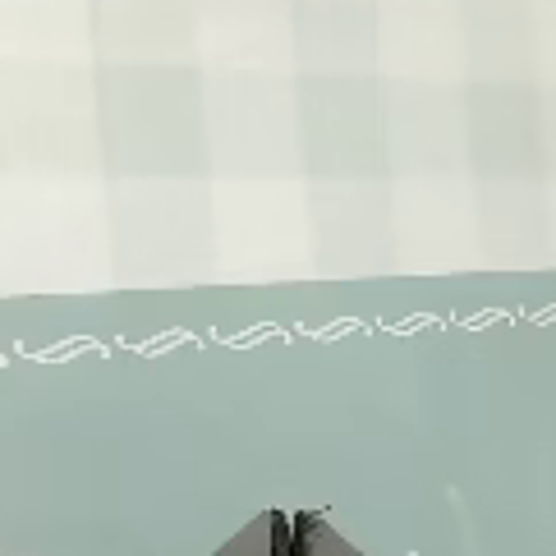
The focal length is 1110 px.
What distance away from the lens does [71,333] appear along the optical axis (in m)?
0.368

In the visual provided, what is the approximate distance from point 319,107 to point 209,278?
8.0 centimetres

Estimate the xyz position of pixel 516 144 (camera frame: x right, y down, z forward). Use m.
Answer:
(0.099, -0.055, 0.461)

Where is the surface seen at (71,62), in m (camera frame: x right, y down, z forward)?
(-0.069, -0.072, 0.381)

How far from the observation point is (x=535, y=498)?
0.441 m

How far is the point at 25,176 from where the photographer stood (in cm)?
36.9

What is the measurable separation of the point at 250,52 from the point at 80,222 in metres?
0.092

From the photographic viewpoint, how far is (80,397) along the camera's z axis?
36.6 centimetres

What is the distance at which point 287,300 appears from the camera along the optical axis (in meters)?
0.404

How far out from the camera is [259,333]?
0.397 meters

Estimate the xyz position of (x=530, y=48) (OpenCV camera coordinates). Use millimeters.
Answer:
(106, -96, 471)

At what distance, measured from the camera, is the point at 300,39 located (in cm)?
42.1

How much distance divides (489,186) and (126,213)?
0.508 ft

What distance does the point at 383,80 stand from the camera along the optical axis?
0.435 meters

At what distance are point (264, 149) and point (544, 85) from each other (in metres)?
0.138

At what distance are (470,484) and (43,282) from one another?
7.20 inches

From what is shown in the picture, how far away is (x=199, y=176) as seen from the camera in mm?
396

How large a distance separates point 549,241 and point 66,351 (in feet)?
0.690
